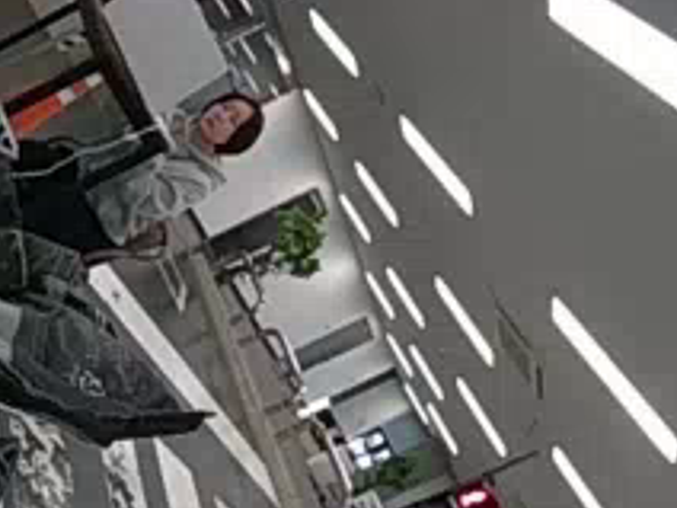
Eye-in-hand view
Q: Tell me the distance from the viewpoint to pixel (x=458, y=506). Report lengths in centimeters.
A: Around 673.0 centimeters.
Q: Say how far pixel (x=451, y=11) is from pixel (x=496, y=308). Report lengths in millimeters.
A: Around 2874 millimeters.
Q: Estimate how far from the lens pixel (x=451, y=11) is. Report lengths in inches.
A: Around 179.7 inches.
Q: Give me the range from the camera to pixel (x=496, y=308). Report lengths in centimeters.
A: Around 648.0 centimeters.
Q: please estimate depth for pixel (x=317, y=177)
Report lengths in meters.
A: Around 8.674 meters.
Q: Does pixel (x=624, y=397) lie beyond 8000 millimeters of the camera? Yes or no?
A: No.
